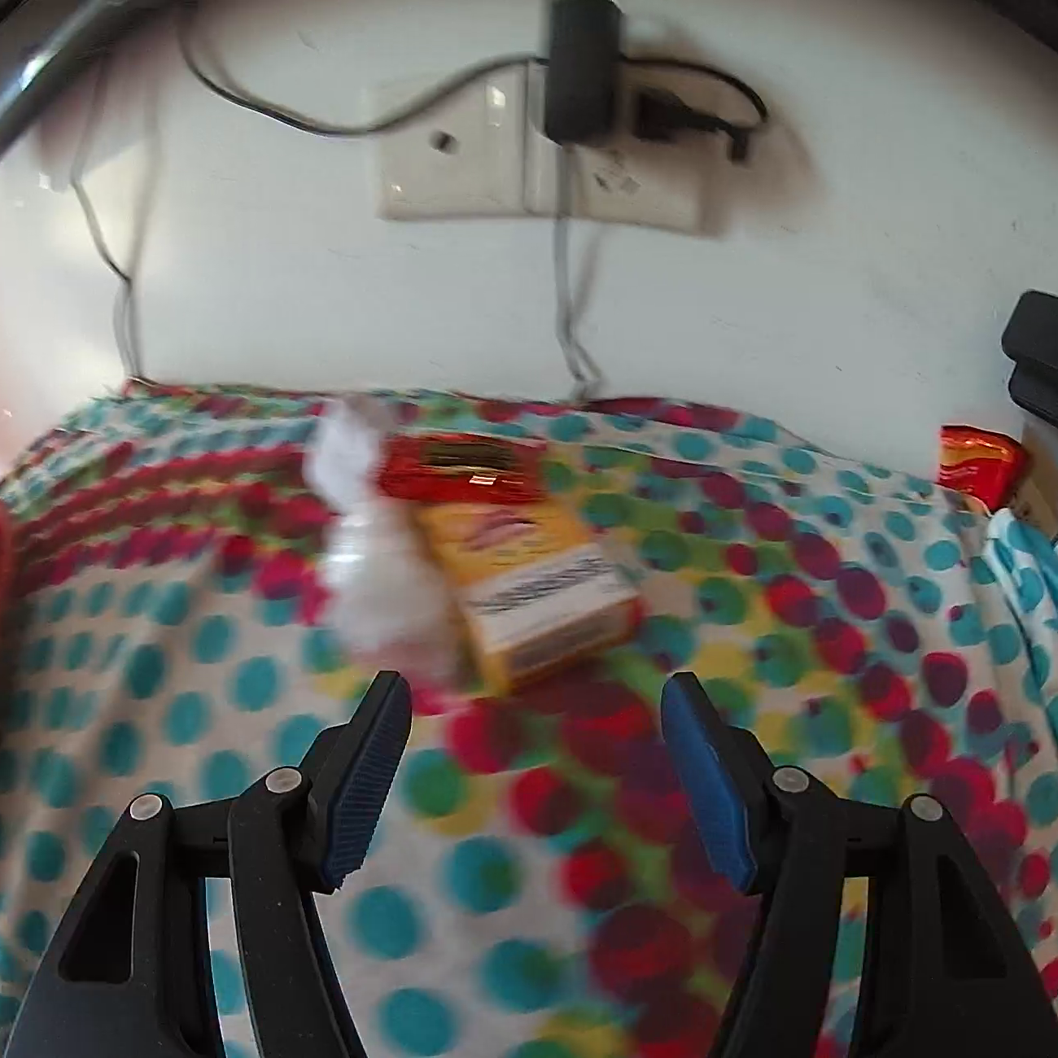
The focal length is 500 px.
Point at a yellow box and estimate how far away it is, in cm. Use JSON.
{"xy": [543, 601], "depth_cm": 15.9}
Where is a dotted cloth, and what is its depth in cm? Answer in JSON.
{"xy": [534, 905], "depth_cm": 12.0}
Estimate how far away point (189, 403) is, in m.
0.307
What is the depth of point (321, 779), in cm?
7.4
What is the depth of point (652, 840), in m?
0.133
